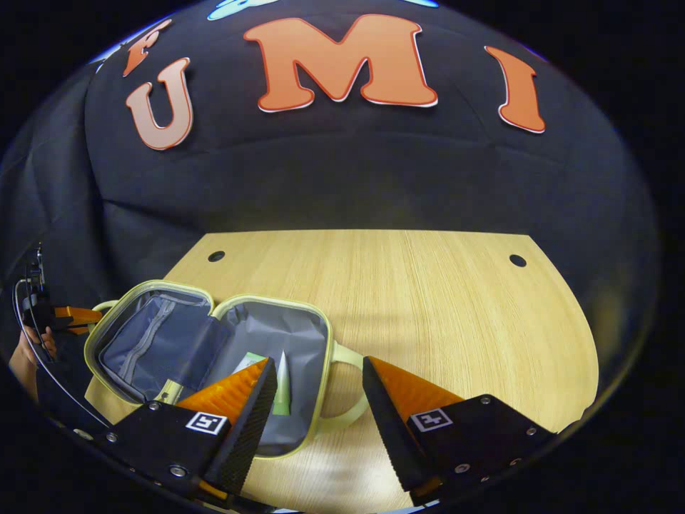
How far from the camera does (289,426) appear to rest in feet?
0.717

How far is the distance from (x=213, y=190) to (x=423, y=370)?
2.232 ft

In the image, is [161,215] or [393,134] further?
[161,215]

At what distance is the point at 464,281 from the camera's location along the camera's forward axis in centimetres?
47.6

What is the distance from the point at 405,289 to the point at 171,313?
456mm

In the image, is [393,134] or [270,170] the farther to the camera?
[270,170]

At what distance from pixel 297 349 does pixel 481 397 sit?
300mm

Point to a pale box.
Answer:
[247, 361]

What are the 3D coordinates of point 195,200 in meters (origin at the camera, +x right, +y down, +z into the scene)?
(-0.428, -0.204, 0.586)

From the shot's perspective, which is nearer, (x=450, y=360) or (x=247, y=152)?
(x=450, y=360)

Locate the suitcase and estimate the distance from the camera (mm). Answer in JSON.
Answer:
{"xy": [212, 350], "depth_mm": 287}

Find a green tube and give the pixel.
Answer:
(282,385)

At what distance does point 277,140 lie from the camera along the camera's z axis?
17.59 inches

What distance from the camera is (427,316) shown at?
40.9 cm

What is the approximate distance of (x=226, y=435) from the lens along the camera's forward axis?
0.177 ft

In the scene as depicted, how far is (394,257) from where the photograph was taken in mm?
549

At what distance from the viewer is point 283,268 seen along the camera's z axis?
532 mm

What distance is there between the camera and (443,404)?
8.0 centimetres

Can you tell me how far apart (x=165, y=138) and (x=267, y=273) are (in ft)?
1.657

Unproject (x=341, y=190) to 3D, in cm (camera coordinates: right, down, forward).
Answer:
(0.1, -18.1, 54.7)
